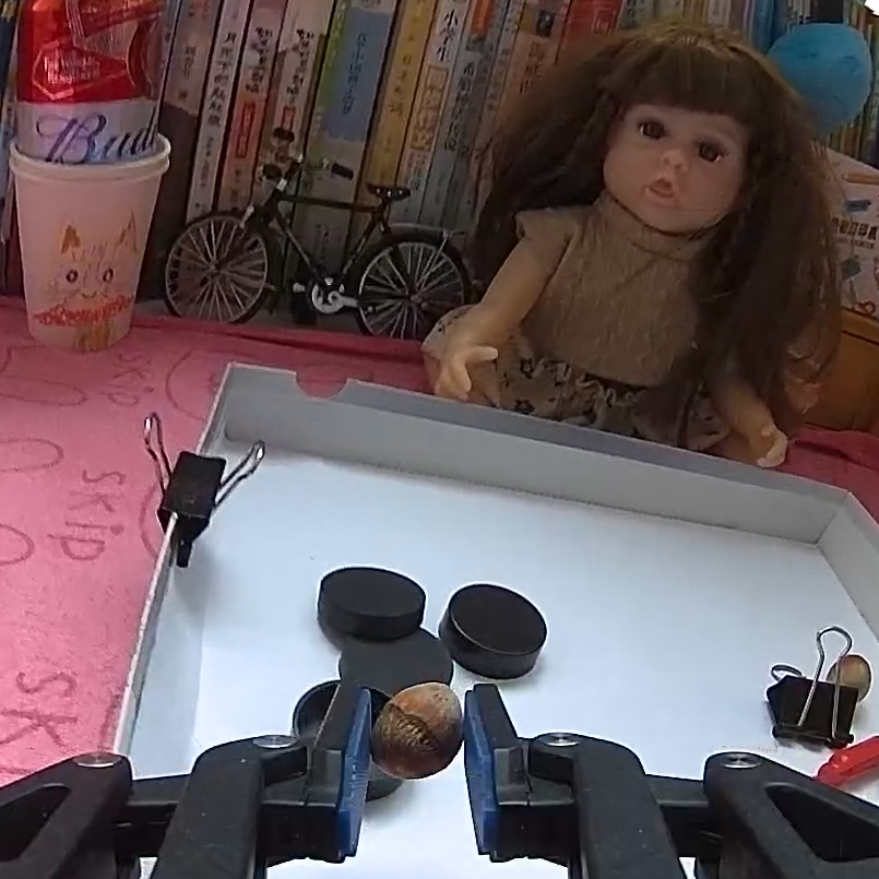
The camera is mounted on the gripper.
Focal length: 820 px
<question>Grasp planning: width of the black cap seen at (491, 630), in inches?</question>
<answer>About 1.3 inches.</answer>
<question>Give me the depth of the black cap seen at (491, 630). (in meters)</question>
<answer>0.259 meters from the camera.</answer>
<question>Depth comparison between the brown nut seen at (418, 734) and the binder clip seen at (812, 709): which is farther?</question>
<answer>The binder clip is more distant.</answer>
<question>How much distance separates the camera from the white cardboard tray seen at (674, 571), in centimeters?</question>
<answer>33.6 centimeters or so.</answer>
